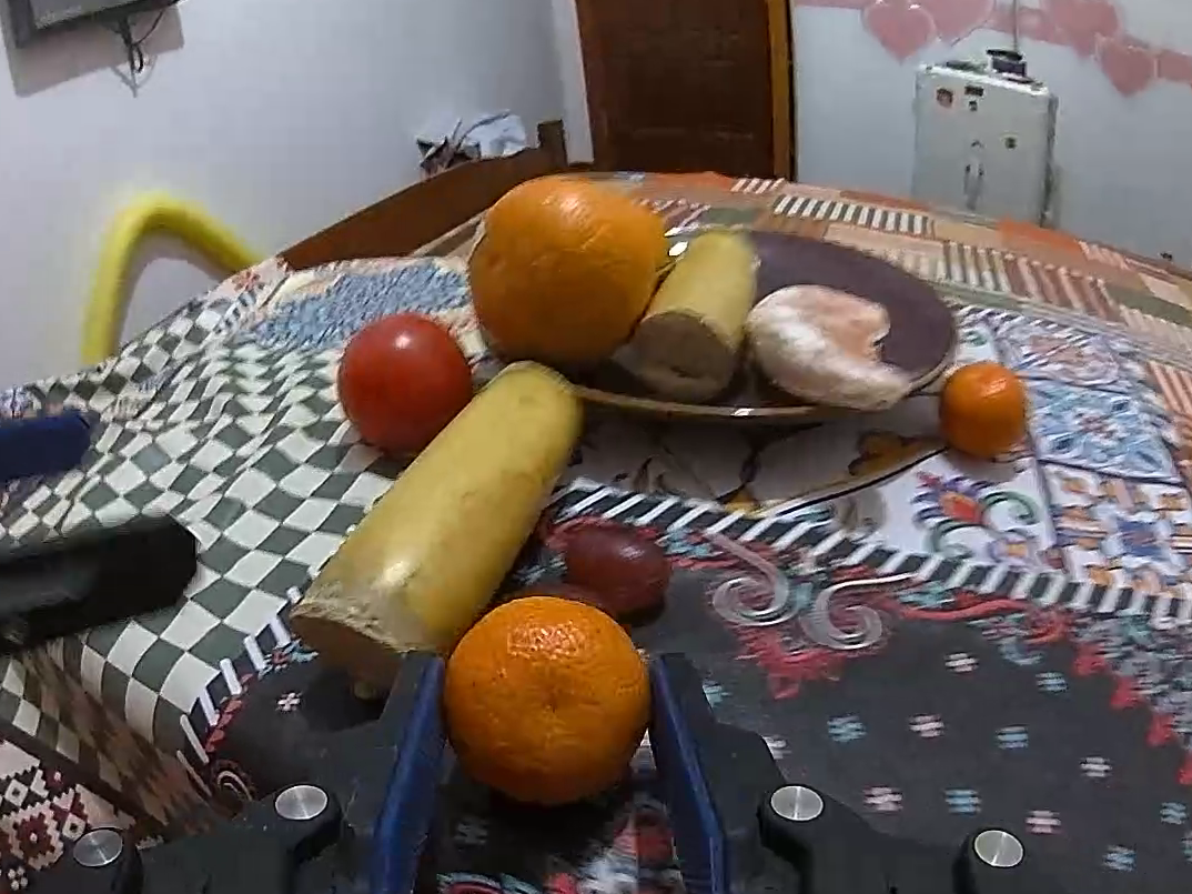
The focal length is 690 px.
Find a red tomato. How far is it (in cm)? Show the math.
Pixel: (404, 380)
Edge pixels: (353, 427), (451, 329)
Size in pixels = √((451 - 353)² + (427 - 329)²) = 139 px
True size ≈ 4.7 cm
Distance from the camera = focal length × true size / size in pixels = 690 × 4.7 / 139 = 23.3 cm
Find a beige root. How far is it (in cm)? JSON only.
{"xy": [818, 343], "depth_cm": 18.1}
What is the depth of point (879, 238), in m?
0.913
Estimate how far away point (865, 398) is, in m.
0.170
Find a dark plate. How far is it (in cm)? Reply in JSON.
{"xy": [920, 317], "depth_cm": 23.6}
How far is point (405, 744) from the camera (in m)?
0.091
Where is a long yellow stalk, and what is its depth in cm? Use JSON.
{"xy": [448, 512], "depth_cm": 15.4}
